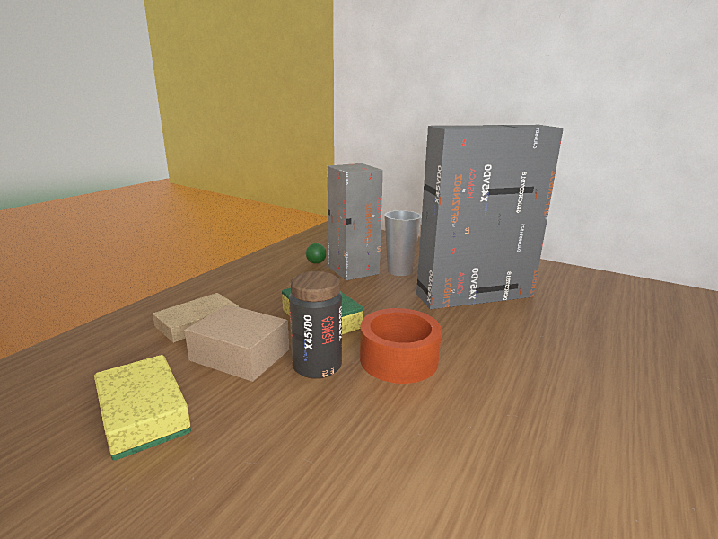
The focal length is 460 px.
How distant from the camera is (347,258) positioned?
794 millimetres

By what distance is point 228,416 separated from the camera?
0.478 meters

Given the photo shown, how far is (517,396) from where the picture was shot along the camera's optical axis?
51.6 cm

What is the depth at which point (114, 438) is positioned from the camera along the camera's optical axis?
41.2cm

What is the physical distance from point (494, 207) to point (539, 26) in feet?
1.348

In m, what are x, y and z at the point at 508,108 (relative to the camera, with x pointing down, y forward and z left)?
(-0.321, 0.907, -0.297)

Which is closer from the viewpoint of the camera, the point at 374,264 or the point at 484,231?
the point at 484,231

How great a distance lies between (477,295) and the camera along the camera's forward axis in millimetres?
725

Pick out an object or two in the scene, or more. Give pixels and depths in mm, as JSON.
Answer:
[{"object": "box", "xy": [485, 211], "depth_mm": 672}, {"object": "sponge", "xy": [141, 406], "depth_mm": 441}, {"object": "ball", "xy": [316, 253], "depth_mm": 858}]

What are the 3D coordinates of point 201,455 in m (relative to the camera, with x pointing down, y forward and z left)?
(0.175, 0.427, 0.148)

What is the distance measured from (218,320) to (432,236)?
324 millimetres

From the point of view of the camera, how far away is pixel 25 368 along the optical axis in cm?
55.0

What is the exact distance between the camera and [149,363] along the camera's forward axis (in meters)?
0.508

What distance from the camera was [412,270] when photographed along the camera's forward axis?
847 millimetres

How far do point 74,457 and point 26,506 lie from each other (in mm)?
53

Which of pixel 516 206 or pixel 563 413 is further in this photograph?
pixel 516 206

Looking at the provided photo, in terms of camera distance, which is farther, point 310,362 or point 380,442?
point 310,362

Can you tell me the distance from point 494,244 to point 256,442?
44.9 centimetres
